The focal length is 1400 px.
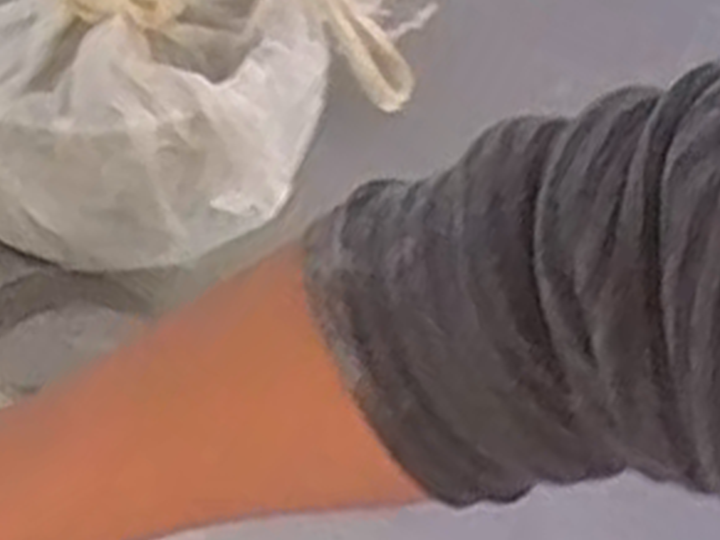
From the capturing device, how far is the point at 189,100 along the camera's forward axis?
2.226 feet

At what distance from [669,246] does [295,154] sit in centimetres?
49.4

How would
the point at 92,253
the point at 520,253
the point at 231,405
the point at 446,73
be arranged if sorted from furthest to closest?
the point at 446,73 > the point at 92,253 > the point at 231,405 > the point at 520,253

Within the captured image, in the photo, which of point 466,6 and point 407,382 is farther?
point 466,6

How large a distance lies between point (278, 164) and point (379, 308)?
40.2 cm

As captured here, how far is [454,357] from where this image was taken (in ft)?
1.212

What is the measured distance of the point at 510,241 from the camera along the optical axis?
1.158 ft

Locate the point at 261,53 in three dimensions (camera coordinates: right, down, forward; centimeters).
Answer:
(-4.9, -10.8, 69.9)

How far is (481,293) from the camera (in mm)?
357

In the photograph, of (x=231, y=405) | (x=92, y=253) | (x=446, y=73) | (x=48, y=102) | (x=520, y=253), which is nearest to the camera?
(x=520, y=253)

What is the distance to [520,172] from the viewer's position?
0.367m

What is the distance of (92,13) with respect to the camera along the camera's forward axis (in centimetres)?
73.8

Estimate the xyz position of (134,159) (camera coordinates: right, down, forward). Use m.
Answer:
(-0.108, -0.053, 0.684)

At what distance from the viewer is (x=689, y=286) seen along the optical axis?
0.312 meters

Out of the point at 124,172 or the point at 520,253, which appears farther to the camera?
the point at 124,172

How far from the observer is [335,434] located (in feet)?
1.435

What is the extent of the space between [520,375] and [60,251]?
0.435m

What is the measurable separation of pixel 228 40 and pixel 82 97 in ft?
0.322

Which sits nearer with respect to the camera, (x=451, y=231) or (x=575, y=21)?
(x=451, y=231)

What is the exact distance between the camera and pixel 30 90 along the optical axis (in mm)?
685

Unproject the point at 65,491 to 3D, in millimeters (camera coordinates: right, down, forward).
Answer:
(-93, 70, 459)

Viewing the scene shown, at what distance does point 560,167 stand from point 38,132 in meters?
0.378

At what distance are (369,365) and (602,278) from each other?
0.078m
